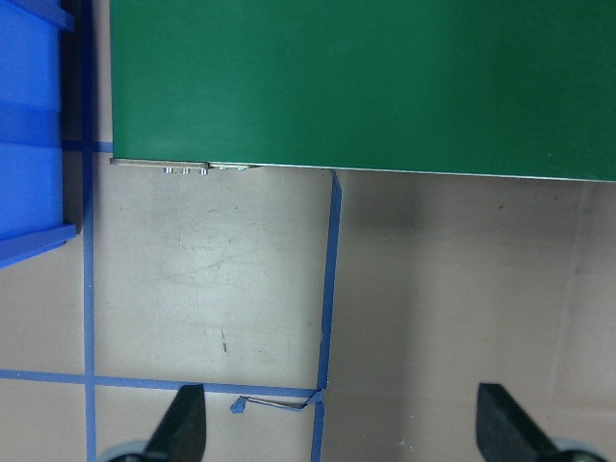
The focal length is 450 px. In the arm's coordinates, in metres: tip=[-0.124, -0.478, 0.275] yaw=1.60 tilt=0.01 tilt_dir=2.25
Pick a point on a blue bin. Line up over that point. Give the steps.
Blue bin: pixel (33, 230)
Spot straight below the gripper: (323, 259)
Offset right in the picture ≈ -0.249 m
Offset up in the picture ≈ 0.040 m
Picture right, in the arm's axes = (cos(yaw), sin(yaw)) = (cos(1.60), sin(1.60)) = (-0.029, 1.000)
Picture up, in the arm's axes = (-sin(yaw), cos(yaw)) = (-1.000, -0.029)
Move = offset right · picture right + offset up · picture up = -0.249 · (-0.029, 1.000) + 0.040 · (-1.000, -0.029) = (-0.033, -0.250) m
Target = tip + move = (-0.124, -0.478) + (-0.033, -0.250) = (-0.157, -0.728) m
Length of the move = √((-0.033)² + (-0.250)²) = 0.252 m
Lined up before the move (within 0.02 m)? 0.252 ≥ 0.02, so no
